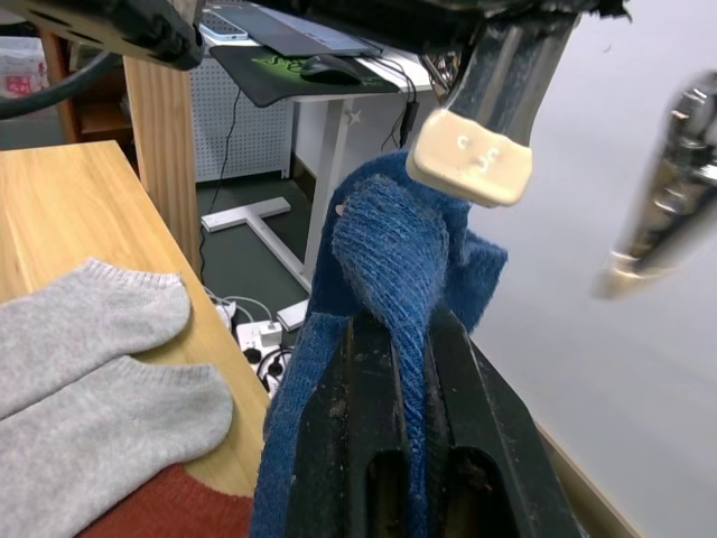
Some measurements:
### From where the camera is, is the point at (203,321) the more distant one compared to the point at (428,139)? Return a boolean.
True

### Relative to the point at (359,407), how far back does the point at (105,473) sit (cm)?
14 cm

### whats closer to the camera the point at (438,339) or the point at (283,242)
The point at (438,339)

